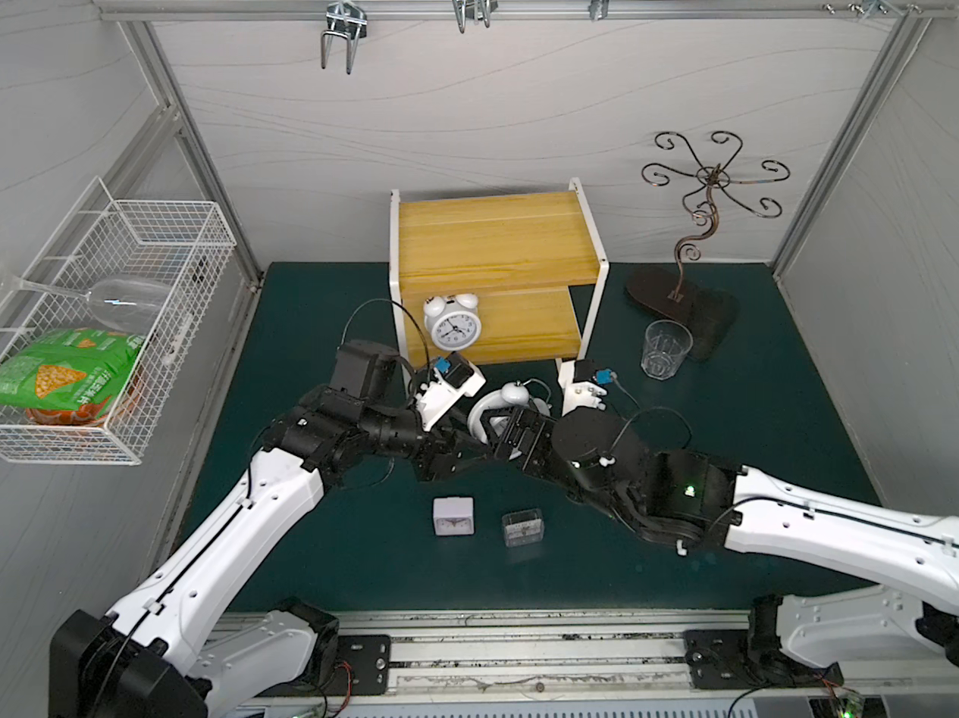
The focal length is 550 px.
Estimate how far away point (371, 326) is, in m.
0.60
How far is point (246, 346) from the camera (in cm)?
109.8
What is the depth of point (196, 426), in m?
1.04
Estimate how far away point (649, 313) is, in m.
1.15
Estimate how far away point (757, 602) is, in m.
0.69
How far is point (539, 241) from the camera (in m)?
0.82
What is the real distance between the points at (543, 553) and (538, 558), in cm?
1.3
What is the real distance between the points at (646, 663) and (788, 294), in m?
0.86
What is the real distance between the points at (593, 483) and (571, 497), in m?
0.07
